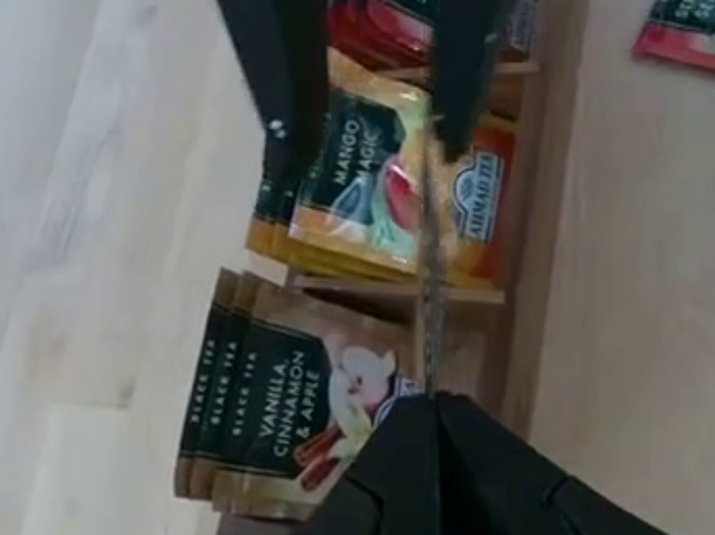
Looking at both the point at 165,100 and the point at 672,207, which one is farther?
the point at 165,100

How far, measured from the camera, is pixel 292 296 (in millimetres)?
206

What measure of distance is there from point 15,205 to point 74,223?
0.050 m

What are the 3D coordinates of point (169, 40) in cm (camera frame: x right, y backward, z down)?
(-10.0, -36.7, -12.1)

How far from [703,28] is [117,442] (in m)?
0.285

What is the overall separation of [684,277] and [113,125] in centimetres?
28.7

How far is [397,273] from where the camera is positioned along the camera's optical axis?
0.214m

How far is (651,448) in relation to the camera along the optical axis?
0.683ft

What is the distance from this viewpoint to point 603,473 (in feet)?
0.693

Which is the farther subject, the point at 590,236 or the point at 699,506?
the point at 590,236

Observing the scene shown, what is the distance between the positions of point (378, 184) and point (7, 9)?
35.3 cm

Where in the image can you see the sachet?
(424, 309)

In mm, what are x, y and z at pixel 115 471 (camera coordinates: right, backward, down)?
(-104, -288, 88)

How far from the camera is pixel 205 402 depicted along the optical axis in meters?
0.189

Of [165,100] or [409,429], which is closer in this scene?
[409,429]

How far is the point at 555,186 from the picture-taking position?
25.0cm

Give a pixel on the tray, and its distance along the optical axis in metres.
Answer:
(534,223), 0.248 metres

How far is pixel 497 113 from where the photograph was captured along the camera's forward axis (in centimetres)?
23.0

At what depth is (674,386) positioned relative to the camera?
0.694ft
